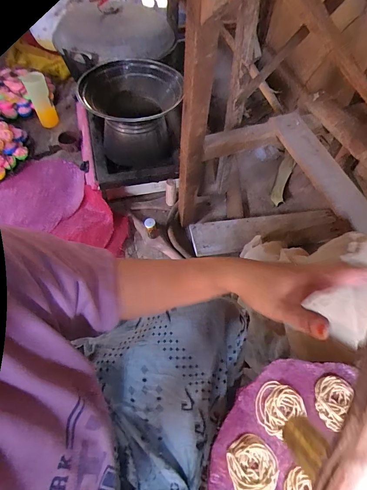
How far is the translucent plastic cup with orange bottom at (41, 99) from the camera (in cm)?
125.9
